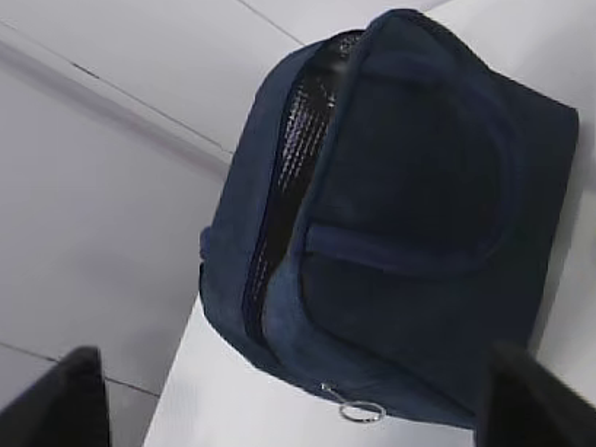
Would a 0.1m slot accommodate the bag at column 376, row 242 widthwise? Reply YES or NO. NO
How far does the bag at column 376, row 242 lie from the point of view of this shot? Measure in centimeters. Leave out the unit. 37.2
